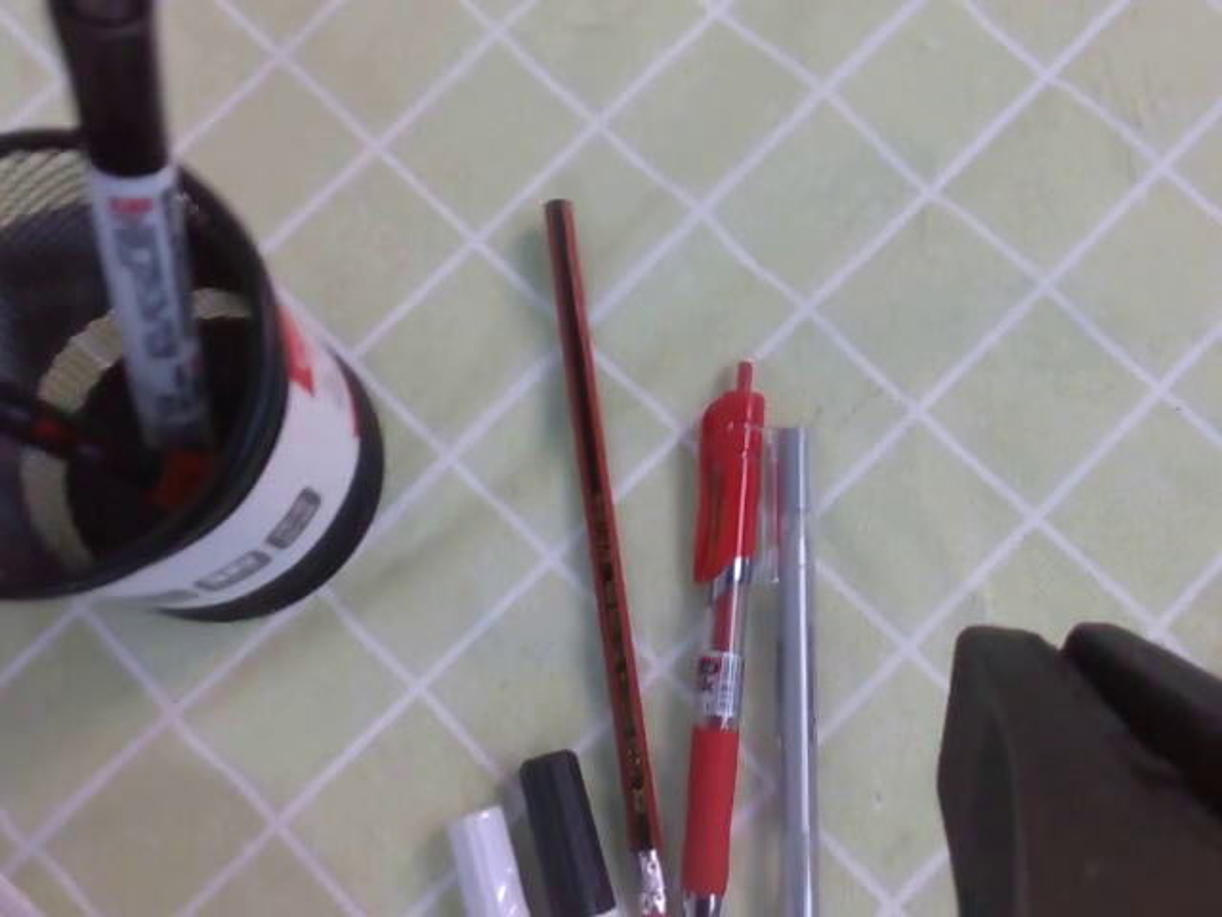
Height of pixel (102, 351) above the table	4 centimeters
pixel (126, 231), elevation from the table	11 centimeters
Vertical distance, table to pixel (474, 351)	0 centimeters
